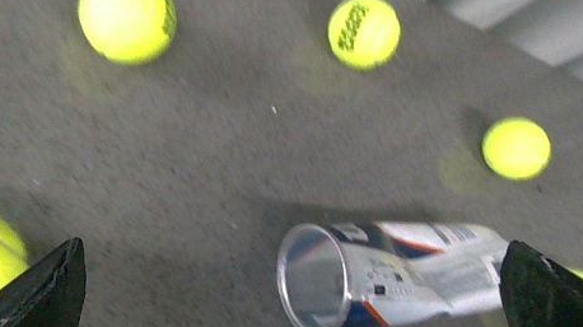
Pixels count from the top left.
| the can lateral offset from jaws | right by 99 millimetres |
| jaw tips to the can forward along the gripper's pointing direction | 188 millimetres |
